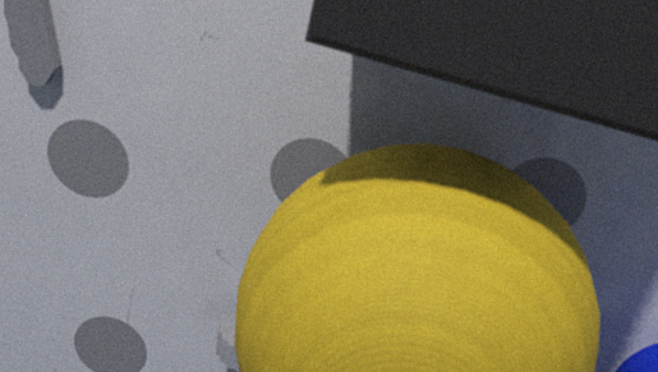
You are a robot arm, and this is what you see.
Estimate the extra distance from the camera to the spot at column 293, row 5 compared with the ball at column 417, row 327.
[1] 1.6 inches [2] 2.5 inches [3] 3.9 inches
Answer: [1] 1.6 inches
Estimate the extra distance from the camera to the spot at column 644, row 202 compared with the spot at column 468, row 232.
[1] 0.5 inches [2] 0.9 inches [3] 1.5 inches
Answer: [3] 1.5 inches
Estimate the extra distance from the camera to the spot at column 168, row 326 compared with the spot at column 502, row 131.
[1] 1.1 inches [2] 0.6 inches [3] 2.1 inches
Answer: [1] 1.1 inches
From where this photo was taken, how far away is the spot at column 468, row 96?
[1] 5.6 inches [2] 3.7 inches [3] 8.5 inches
Answer: [1] 5.6 inches
camera to the spot at column 70, row 125 distance pls
[1] 6.2 inches [2] 12.6 inches [3] 3.0 inches
Answer: [1] 6.2 inches
Estimate, in the real 3D scene, the distance from the ball at column 417, row 327 to the spot at column 70, row 125.
[1] 5.2 inches [2] 2.2 inches [3] 1.4 inches [4] 3.4 inches
Answer: [4] 3.4 inches
Compute the norm of the vector from the spot at column 502, row 131 to the spot at column 644, row 202.
[1] 0.3 inches [2] 0.1 inches [3] 0.6 inches [4] 1.1 inches
Answer: [4] 1.1 inches
What is the Euclidean distance between the spot at column 468, row 232 and the spot at column 468, row 96?
[1] 1.7 inches [2] 3.0 inches [3] 5.2 inches
Answer: [1] 1.7 inches
